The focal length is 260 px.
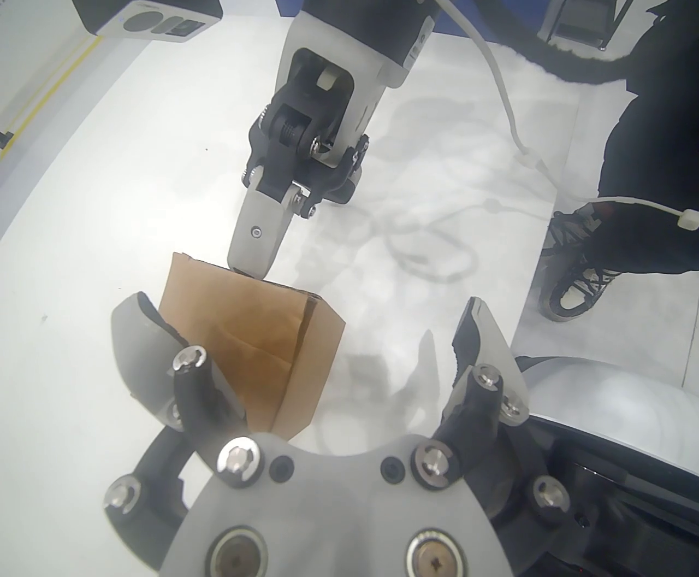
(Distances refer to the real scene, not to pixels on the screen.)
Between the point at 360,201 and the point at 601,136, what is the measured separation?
53.76 inches

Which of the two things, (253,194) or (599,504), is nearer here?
(253,194)

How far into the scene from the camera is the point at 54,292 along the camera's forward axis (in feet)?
0.89

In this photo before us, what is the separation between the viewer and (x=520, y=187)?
0.21 m

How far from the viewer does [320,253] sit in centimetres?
22.6

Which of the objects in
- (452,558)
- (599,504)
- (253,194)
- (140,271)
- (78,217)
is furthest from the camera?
(599,504)

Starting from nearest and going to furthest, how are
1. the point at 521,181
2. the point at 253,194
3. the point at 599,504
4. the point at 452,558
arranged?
1. the point at 452,558
2. the point at 253,194
3. the point at 521,181
4. the point at 599,504

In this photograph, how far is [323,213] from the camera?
0.24 metres

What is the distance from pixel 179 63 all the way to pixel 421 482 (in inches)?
20.69

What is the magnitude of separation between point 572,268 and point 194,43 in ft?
3.33

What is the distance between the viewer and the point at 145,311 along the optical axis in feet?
0.29

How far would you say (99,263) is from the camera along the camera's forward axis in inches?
10.61

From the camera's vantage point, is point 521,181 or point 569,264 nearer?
point 521,181

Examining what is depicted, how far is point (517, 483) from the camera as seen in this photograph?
6.5cm

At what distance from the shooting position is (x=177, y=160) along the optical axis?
0.951ft

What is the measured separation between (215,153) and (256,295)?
243mm

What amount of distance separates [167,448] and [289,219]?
0.321 ft

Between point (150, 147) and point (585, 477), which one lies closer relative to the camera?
point (150, 147)

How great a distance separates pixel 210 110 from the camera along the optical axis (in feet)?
1.00

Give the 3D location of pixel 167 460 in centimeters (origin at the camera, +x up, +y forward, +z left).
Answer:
(-4.9, 7.1, 4.9)

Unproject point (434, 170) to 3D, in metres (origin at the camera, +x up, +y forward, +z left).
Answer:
(0.104, 0.230, -0.085)

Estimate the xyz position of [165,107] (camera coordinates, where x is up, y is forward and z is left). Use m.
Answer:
(0.234, 0.322, 0.227)

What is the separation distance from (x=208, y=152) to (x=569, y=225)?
3.258 ft
